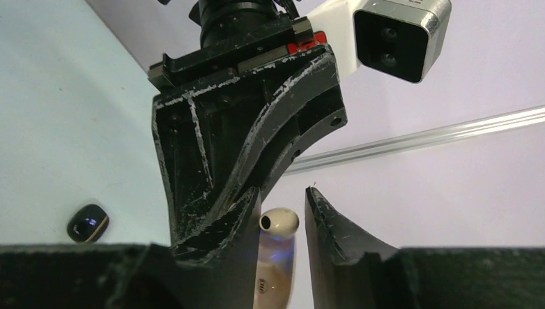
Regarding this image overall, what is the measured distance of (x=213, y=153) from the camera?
0.152m

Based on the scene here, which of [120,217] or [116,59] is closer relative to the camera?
[120,217]

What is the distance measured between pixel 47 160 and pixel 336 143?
63.5 centimetres

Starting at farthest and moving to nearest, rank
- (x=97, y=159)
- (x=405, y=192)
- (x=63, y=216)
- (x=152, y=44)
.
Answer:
(x=405, y=192) > (x=152, y=44) > (x=97, y=159) > (x=63, y=216)

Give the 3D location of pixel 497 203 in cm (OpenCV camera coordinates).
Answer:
(49.0, 10.6, 62.8)

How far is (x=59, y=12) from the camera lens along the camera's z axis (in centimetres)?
45.6

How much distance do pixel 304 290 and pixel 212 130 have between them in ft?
1.971

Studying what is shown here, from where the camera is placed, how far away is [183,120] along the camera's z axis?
0.159 meters

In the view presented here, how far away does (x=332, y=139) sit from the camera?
81.4cm

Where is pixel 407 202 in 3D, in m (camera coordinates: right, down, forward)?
(0.323, 0.115, 0.702)

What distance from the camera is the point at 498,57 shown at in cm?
60.3

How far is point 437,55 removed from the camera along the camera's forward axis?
0.515 ft

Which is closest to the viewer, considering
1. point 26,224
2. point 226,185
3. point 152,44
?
point 226,185

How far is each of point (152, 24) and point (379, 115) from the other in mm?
544

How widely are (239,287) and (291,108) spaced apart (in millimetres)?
97

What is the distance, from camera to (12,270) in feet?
0.112

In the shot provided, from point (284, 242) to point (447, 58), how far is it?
63.4 cm

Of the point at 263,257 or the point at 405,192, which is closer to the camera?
the point at 263,257

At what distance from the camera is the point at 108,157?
18.81 inches

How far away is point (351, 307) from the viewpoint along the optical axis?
0.185 feet

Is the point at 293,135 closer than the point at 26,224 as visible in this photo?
Yes

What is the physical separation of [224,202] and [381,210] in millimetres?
649

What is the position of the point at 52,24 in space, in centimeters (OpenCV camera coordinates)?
(-31.5, -18.7, 44.1)
